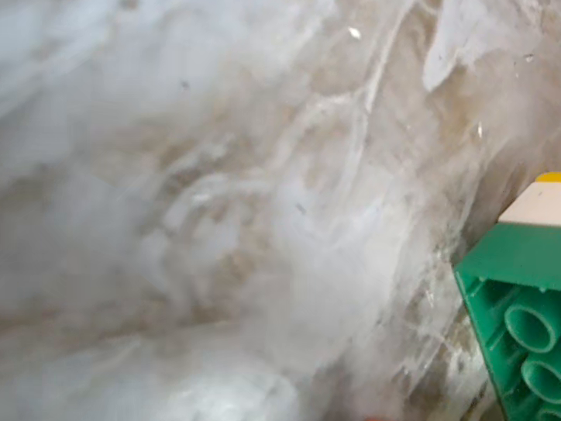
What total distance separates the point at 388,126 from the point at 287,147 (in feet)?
0.077

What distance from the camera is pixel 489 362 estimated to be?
4.64 inches

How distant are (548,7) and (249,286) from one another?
108 mm

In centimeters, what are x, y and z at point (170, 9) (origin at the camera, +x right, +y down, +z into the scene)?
(-1.4, -2.6, 8.3)

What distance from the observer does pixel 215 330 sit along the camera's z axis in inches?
3.47

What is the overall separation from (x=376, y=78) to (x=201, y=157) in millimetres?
37

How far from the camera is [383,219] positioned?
0.342 feet

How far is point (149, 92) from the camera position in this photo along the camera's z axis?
3.24 inches

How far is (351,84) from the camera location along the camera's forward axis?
9.9cm

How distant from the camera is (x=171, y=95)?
84mm

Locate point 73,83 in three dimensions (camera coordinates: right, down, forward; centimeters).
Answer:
(-2.4, -1.5, 7.8)

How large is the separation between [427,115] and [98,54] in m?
0.060

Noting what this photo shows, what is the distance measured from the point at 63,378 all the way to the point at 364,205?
0.173ft

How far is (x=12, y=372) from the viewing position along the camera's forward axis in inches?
2.99

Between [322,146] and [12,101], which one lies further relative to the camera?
[322,146]

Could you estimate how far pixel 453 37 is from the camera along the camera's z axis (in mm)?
112

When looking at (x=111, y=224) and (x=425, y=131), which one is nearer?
(x=111, y=224)

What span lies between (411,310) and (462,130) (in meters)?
0.041

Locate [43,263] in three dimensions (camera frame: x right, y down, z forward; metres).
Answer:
(-0.027, 0.006, 0.077)

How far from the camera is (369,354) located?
0.105m

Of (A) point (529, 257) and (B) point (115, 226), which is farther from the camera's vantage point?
(A) point (529, 257)
